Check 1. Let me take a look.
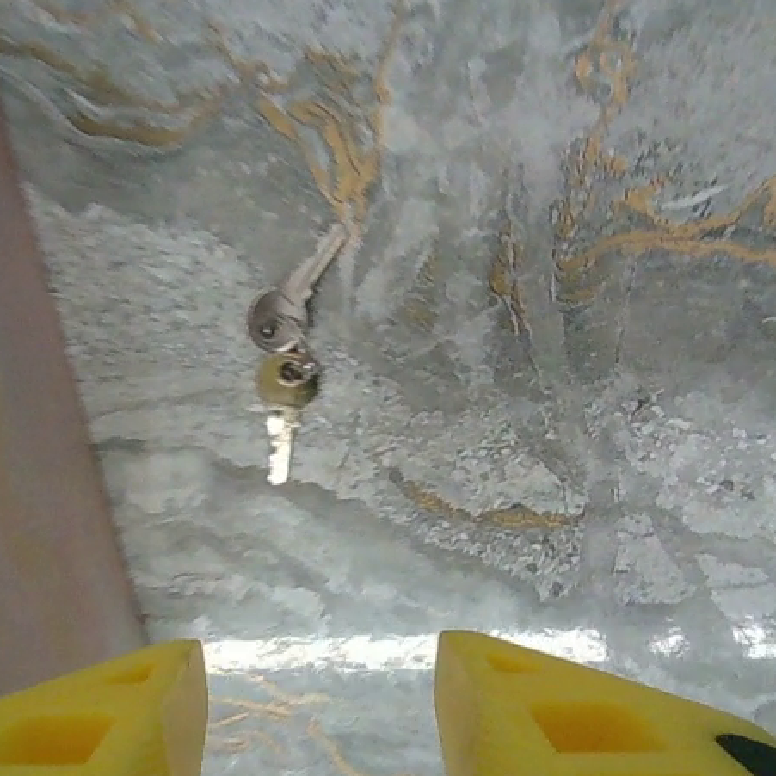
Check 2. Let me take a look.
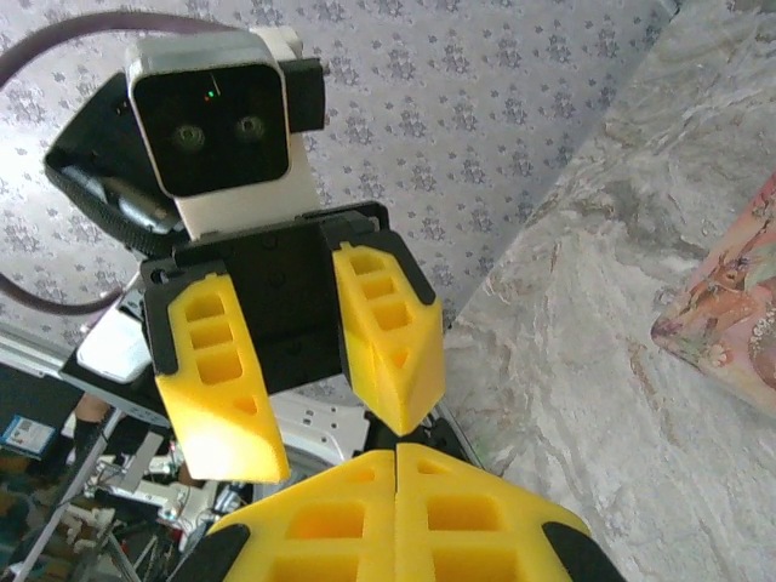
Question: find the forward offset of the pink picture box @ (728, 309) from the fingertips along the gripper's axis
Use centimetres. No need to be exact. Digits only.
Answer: 22

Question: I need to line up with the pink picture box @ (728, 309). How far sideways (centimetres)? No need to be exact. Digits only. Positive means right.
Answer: 23

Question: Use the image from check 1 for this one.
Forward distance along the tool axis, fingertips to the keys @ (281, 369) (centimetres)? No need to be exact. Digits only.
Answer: 7

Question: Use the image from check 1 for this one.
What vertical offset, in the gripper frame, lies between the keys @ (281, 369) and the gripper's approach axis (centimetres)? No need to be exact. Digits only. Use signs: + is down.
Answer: -2

